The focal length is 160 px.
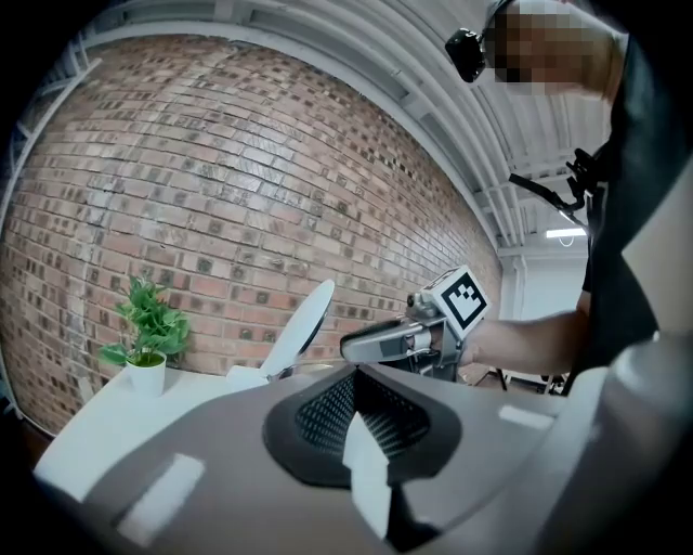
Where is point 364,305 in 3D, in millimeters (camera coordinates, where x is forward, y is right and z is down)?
(724, 68, 118)

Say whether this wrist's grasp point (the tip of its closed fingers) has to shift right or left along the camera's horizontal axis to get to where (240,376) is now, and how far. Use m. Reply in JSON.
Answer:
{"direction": "left", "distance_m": 0.145}

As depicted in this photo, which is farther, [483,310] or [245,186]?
[245,186]

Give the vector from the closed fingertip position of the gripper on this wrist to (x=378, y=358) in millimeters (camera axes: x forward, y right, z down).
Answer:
(72, 27, 41)

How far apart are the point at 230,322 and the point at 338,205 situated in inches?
23.36

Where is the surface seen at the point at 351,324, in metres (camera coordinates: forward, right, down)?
(0.688, 0.009, 0.197)

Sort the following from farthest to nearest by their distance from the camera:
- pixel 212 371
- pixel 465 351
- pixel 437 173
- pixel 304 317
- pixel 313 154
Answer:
1. pixel 437 173
2. pixel 313 154
3. pixel 212 371
4. pixel 465 351
5. pixel 304 317

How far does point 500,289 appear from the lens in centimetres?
252.1

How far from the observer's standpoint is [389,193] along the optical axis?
31.74 inches

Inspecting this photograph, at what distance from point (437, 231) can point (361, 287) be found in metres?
0.79

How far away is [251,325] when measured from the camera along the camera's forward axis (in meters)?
0.48

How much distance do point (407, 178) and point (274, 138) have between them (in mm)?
778

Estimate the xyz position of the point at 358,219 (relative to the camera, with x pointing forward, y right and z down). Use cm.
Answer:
(70.3, 4.3, -26.6)

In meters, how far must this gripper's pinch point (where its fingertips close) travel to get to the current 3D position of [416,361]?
0.13

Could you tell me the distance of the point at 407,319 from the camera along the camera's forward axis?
215 mm

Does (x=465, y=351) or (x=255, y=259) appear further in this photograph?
(x=255, y=259)

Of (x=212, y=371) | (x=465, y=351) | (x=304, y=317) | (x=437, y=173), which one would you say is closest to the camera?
(x=304, y=317)

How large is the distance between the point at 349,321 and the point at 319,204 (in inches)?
19.47

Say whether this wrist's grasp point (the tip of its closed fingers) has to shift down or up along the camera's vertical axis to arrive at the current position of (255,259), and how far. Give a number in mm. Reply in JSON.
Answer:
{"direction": "up", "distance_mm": 116}

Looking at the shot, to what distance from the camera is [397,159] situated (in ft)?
2.80

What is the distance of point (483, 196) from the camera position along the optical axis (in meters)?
1.67

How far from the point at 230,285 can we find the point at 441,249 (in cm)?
125.3

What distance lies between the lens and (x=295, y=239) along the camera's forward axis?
55.7 centimetres

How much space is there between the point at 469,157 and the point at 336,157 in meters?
1.31

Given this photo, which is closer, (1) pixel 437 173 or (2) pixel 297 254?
(2) pixel 297 254

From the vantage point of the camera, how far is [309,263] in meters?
0.59

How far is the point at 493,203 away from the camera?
4.734ft
